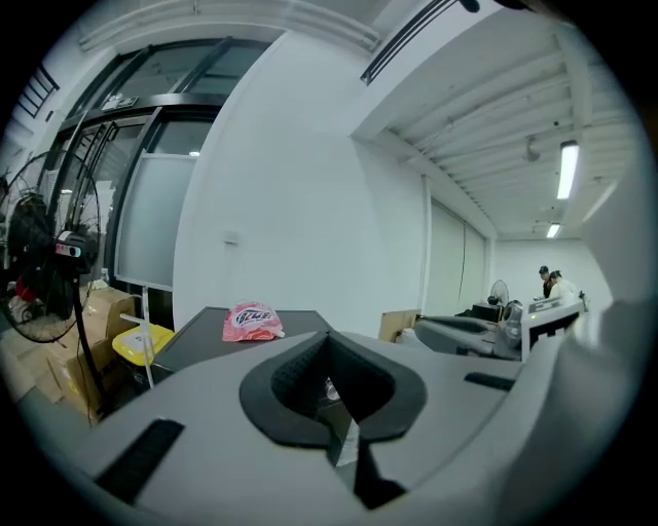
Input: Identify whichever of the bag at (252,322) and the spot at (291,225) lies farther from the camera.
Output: The spot at (291,225).
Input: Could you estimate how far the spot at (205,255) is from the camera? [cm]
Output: Approximately 86.7 centimetres.
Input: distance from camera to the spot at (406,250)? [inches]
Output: Approximately 60.4 inches.
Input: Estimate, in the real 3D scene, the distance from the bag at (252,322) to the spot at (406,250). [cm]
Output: Approximately 154.3 centimetres.
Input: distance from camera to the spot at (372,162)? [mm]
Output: Approximately 1353 millimetres.
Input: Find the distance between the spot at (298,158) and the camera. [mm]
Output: Approximately 1083 millimetres.
